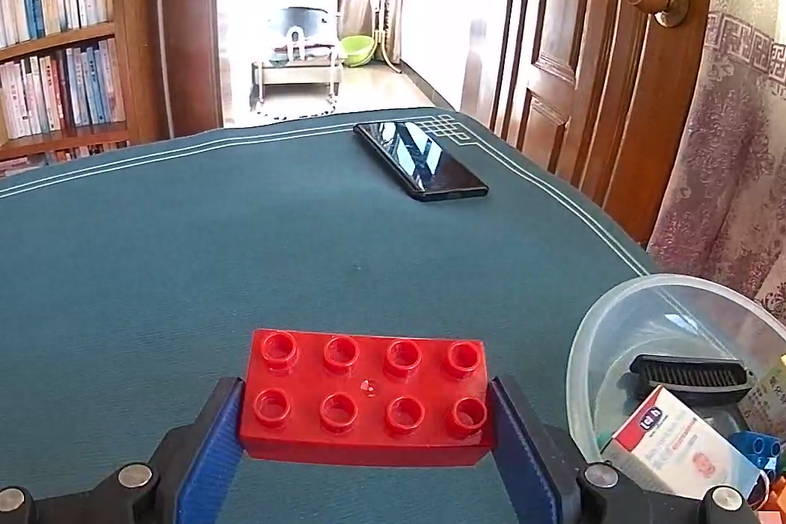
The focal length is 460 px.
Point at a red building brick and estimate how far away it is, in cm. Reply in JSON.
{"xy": [368, 400], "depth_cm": 10.6}
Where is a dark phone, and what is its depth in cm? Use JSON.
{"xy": [420, 161], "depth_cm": 43.1}
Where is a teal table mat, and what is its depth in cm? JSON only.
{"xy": [110, 291], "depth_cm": 27.6}
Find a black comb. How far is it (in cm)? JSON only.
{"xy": [693, 370], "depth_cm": 22.3}
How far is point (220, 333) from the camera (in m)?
0.26
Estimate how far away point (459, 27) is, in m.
2.86
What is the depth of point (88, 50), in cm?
84.1
